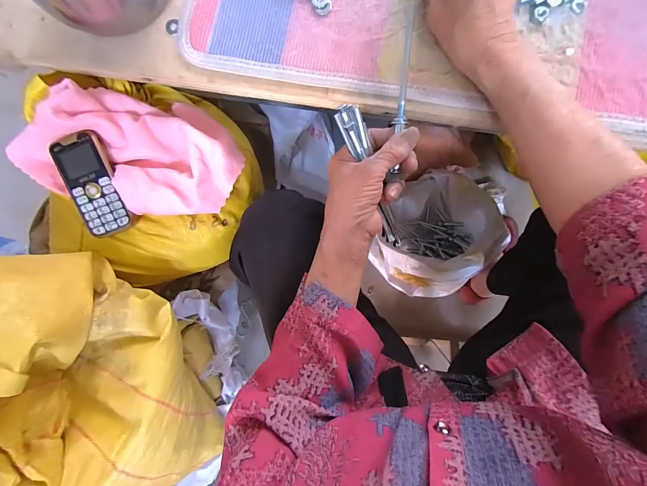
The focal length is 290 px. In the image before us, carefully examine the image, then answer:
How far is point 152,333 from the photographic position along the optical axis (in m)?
0.368

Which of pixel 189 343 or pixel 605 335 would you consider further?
pixel 189 343

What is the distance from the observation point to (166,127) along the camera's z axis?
36.5 cm

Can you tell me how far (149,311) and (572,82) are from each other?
0.530 metres

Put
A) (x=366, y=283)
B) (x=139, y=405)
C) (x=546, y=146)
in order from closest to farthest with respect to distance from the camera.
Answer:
(x=546, y=146), (x=139, y=405), (x=366, y=283)

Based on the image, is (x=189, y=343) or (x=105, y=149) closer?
(x=105, y=149)

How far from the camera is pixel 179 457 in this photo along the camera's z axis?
1.271 feet

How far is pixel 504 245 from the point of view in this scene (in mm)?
657

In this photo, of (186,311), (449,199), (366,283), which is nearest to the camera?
(186,311)

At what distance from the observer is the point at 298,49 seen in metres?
0.313

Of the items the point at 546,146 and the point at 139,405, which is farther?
the point at 139,405

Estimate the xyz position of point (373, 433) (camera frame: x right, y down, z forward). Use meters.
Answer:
(0.047, 0.178, 0.271)

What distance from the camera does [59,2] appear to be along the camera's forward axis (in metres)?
0.293

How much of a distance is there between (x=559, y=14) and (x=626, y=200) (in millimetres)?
218

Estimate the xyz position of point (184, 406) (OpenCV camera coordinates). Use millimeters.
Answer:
(-188, 221, 391)

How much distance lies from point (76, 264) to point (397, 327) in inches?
27.65

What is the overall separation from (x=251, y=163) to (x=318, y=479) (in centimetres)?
37.6

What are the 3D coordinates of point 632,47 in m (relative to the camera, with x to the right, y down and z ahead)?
(0.305, -0.193, 0.286)

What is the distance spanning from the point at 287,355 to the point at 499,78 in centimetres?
32.4

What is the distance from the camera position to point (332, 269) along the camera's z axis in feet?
0.941

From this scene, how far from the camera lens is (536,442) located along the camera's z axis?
233 millimetres

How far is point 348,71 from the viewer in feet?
1.005
